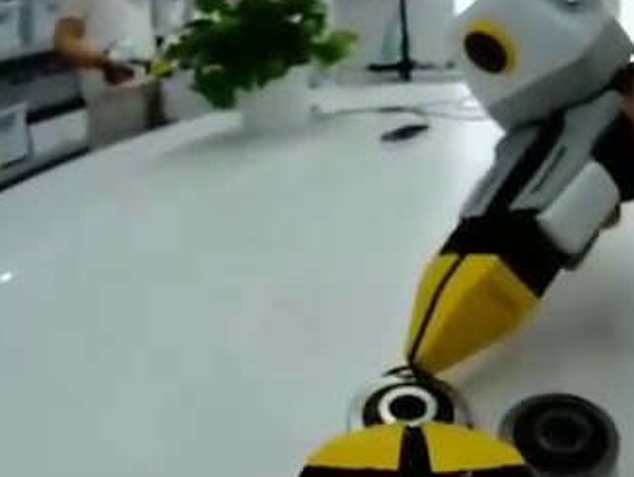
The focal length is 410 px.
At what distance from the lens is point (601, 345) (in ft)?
0.522

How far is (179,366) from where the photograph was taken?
196 mm

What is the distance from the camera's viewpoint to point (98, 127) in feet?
4.190

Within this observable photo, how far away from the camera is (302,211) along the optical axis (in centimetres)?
37.3

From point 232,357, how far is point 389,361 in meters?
0.078

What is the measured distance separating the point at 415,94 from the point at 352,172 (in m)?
0.862

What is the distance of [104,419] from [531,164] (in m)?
0.232

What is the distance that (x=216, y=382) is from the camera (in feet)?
0.601

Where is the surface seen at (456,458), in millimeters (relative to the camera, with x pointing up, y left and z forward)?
(-52, -30, 84)

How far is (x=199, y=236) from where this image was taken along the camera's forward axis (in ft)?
1.155

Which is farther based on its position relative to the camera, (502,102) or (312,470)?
(502,102)

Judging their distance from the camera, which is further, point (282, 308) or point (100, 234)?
point (100, 234)

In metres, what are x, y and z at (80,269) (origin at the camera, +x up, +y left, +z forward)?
(-0.027, 0.210, 0.320)

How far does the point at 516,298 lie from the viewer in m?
0.145

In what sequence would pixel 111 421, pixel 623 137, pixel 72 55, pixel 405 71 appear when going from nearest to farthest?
pixel 623 137 → pixel 111 421 → pixel 72 55 → pixel 405 71

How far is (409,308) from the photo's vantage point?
216 millimetres

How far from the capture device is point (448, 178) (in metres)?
0.416

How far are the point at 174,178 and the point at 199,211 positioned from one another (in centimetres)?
18.3

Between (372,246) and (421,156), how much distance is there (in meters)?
0.256

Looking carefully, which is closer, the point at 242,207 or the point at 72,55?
the point at 242,207

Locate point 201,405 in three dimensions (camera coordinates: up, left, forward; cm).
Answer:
(-7.3, 5.4, 17.0)

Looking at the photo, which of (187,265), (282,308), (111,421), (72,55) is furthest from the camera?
(72,55)

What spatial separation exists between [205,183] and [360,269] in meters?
0.309
